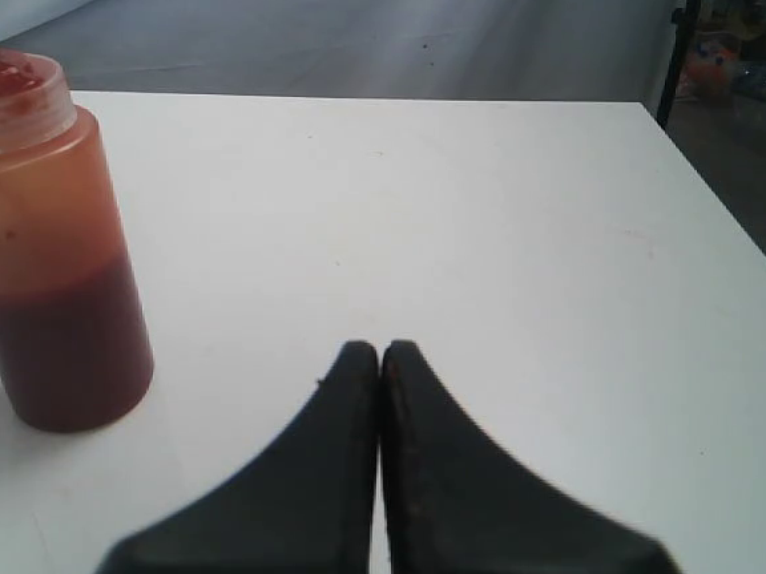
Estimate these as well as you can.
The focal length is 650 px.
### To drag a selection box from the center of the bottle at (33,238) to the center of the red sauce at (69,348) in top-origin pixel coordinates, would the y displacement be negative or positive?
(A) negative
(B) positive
B

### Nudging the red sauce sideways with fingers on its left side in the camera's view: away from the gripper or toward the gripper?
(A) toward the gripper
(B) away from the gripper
A

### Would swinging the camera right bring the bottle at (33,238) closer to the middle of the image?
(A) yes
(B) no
B

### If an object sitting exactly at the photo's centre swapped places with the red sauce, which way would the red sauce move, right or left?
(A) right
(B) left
A

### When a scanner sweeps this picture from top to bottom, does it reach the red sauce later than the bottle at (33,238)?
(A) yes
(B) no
A

